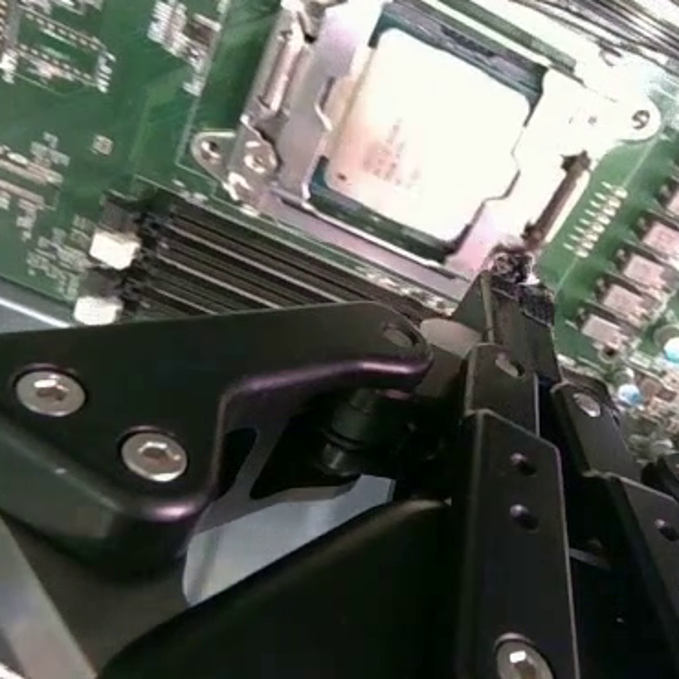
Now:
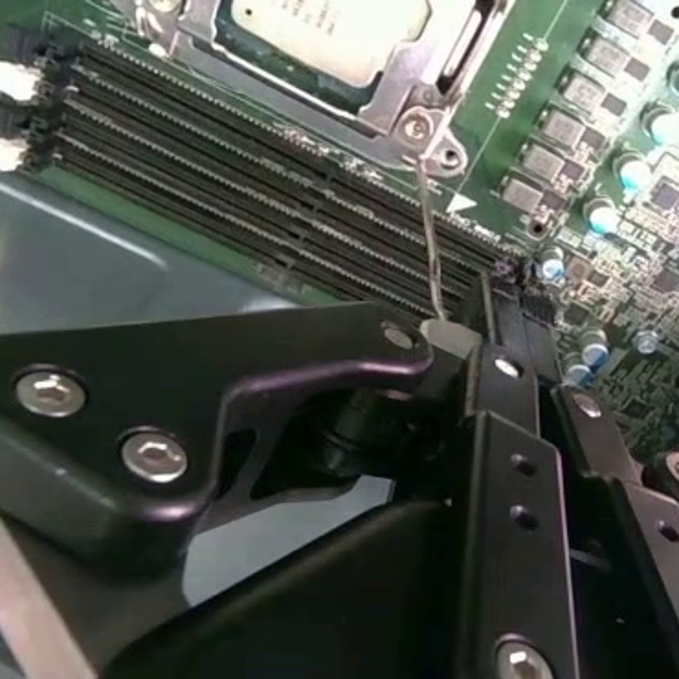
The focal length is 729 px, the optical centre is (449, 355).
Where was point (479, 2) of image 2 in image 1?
[565, 161]
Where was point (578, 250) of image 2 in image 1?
[649, 370]
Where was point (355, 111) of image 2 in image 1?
[441, 260]
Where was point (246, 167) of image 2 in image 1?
hidden
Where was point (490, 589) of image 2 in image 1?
on the gripper
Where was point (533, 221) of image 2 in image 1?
[606, 346]
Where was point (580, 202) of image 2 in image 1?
[652, 329]
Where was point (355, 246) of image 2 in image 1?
hidden
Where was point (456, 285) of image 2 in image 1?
hidden
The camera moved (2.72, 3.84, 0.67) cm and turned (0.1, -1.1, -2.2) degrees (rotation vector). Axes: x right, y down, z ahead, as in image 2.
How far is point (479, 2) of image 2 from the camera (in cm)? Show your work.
Same point in image 1: (565, 161)
Lens distortion: small
With the camera's turn undone = (565, 161) rotated by (-0.1, 1.1, 2.2) degrees = (587, 167)
Parallax in y = 167 - 2 = 165 px
Pixels from centre = 167 - 355 = -188 px
Depth = (focal length * move down - pixels from centre * move ahead) / parallax = (729 * 3.84 - (-188) * 0.67) / 165 = (2799.36 - (-125.96)) / 165 = 2925.32 / 165 = 17.7 cm
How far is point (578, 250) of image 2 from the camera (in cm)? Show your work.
Same point in image 1: (649, 370)
Lens distortion: small
With the camera's turn undone = (649, 370) rotated by (-0.1, 1.1, 2.2) degrees = (663, 379)
Parallax in y = 379 - 250 = 129 px
Pixels from centre = 379 - 355 = 24 px
Depth = (focal length * move down - pixels from centre * move ahead) / parallax = (729 * 3.84 - 24 * 0.67) / 129 = (2799.36 - 16.08) / 129 = 2783.28 / 129 = 21.6 cm
